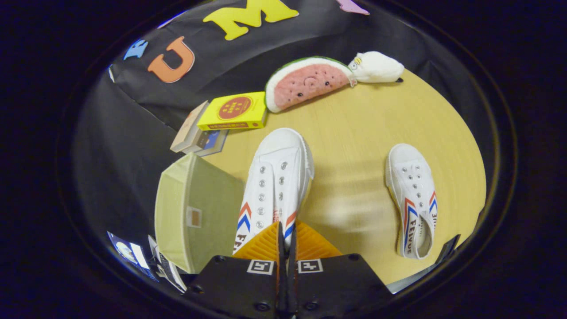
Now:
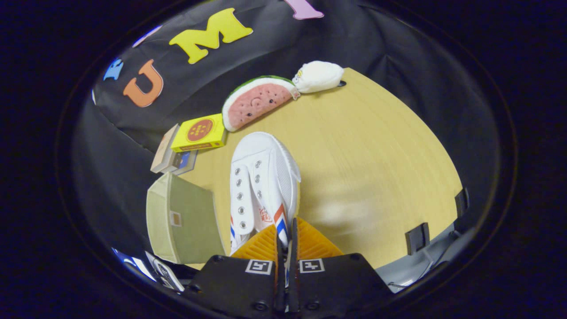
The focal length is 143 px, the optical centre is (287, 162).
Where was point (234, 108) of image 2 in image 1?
[282, 85]
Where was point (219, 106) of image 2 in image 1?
[261, 83]
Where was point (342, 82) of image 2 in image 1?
[399, 79]
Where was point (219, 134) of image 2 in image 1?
[259, 114]
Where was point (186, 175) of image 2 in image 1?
[212, 157]
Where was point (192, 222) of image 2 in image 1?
[213, 219]
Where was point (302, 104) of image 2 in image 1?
[359, 93]
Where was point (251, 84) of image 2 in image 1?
[304, 62]
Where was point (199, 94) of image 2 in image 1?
[235, 71]
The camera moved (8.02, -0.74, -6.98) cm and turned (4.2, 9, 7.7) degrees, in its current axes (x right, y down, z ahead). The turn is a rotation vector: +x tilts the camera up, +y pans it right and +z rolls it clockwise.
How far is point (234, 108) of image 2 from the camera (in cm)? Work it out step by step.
Match in image 1: (282, 85)
Lens distortion: too large to triangulate
Estimated depth ≈ 43.1 cm
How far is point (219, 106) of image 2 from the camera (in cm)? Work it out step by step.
Match in image 1: (261, 83)
Lens distortion: too large to triangulate
Estimated depth ≈ 66.0 cm
